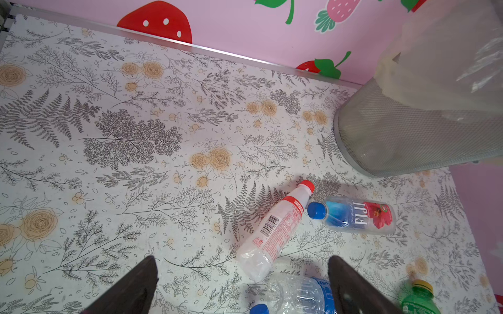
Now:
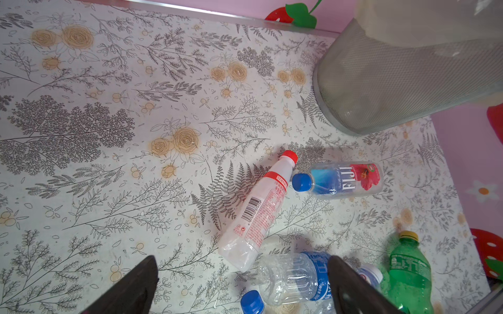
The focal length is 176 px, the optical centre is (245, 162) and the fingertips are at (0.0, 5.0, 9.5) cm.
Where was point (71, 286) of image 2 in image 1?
[112, 264]
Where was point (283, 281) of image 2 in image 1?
[292, 298]
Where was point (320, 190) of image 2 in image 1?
[333, 221]
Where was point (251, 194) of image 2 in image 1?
[269, 213]
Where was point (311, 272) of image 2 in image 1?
[318, 296]
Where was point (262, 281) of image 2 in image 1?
[270, 298]
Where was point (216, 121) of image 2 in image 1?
[246, 145]
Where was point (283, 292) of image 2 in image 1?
[290, 309]
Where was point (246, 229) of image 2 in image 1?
[264, 242]
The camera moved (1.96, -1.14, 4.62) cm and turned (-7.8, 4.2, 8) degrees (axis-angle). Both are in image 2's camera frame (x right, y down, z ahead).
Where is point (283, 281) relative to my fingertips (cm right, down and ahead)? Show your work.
Match in image 1: (292, 298)
Lens distortion: small
Corrected for the turn = (292, 298) rotated by (7.8, -4.2, -8) degrees = (290, 255)
Parallax in y = 255 − 281 = -26 px
Pixels from centre = 255 − 162 = 93 px
Depth = (focal length × move down − pixels from centre × move ahead) / parallax = (176 × (-1.14) − 93 × 4.62) / (-26) = (-200.64 − 429.66) / (-26) = -630.3 / (-26) = 24.2 cm
Right of the camera ≈ 5.2 cm
Down from the camera ≈ 15.2 cm
Offset = (right, down, depth) − fingertips = (5.2, 15.2, 24.2) − (0.0, 5.0, 9.5) = (5.2, 10.2, 14.7) cm
Between the fingers? no
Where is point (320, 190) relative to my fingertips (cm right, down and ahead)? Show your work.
Match in image 1: (333, 221)
Lens distortion: small
Corrected for the turn = (333, 221) rotated by (7.8, -4.2, -8) degrees = (320, 183)
Parallax in y = 183 − 190 = -7 px, too small to triangulate
Estimated depth ≈ 30.7 cm
Right of the camera ≈ 13.0 cm
Down from the camera ≈ 4.6 cm
Offset = (right, down, depth) − fingertips = (13.0, 4.6, 30.7) − (0.0, 5.0, 9.5) = (13.0, -0.4, 21.2) cm
Between the fingers? no
